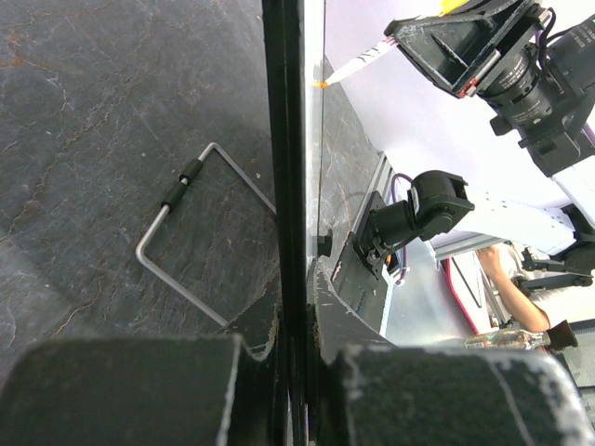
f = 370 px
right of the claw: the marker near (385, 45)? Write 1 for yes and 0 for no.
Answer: 1
